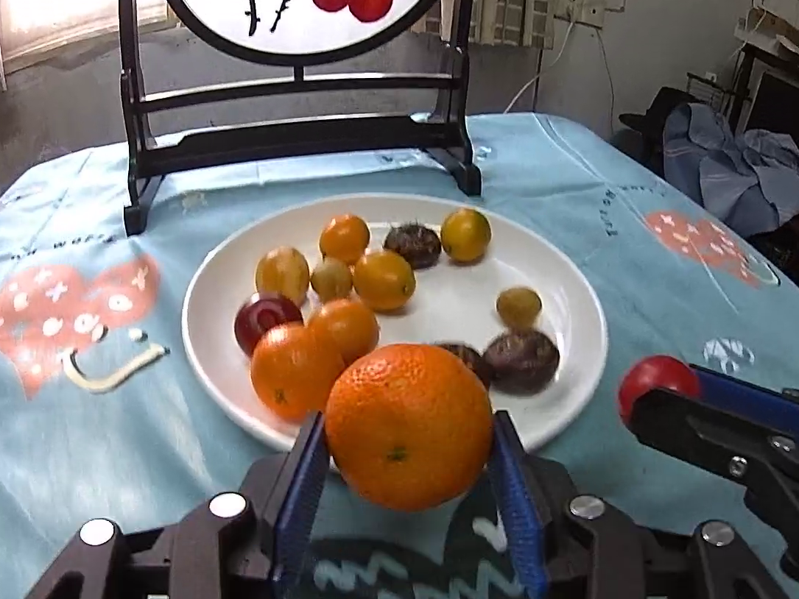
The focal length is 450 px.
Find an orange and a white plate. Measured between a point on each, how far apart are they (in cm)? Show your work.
Orange: at (407, 414), depth ≈ 10.3 cm
White plate: at (452, 307), depth ≈ 30.7 cm
Gap in the image plane ≈ 3.9 cm
Depth gap = 30.7 - 10.3 = 20.4 cm
Straight-line distance = √(gap in the image plane² + depth gap²) = √(3.9² + 20.4²) = 20.8 cm
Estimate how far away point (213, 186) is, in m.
0.44
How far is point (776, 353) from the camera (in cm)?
27.5
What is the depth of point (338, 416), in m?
0.11
